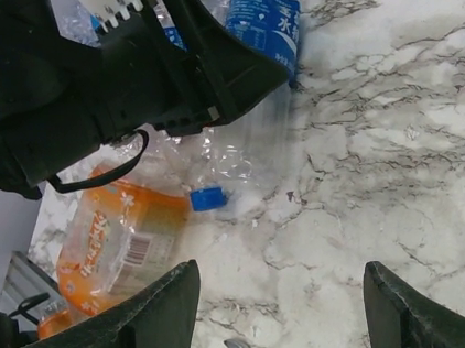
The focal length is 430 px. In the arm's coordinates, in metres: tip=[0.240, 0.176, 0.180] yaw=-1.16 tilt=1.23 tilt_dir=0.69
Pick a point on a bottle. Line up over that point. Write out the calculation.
Bottle: at (265, 15)
Spot straight below the gripper: (449, 295)
Gap right in the image ≈ -0.104 m
Gap up in the image ≈ 0.226 m
Image right, in the arm's axes = (cos(yaw), sin(yaw)) = (cos(-1.16), sin(-1.16)) = (0.399, -0.917)
Image up, in the arm's axes = (-sin(yaw), cos(yaw)) = (0.917, 0.399)
Move = gap right × image right + gap up × image up = -0.104 × (0.399, -0.917) + 0.226 × (0.917, 0.399) = (0.166, 0.186) m
New position = tip + move = (0.240, 0.176) + (0.166, 0.186) = (0.406, 0.362) m
Length of the move = √(0.166² + 0.186²) = 0.249 m
Lined up to begin with (within 0.02 m)? 0.249 ≥ 0.02, so no
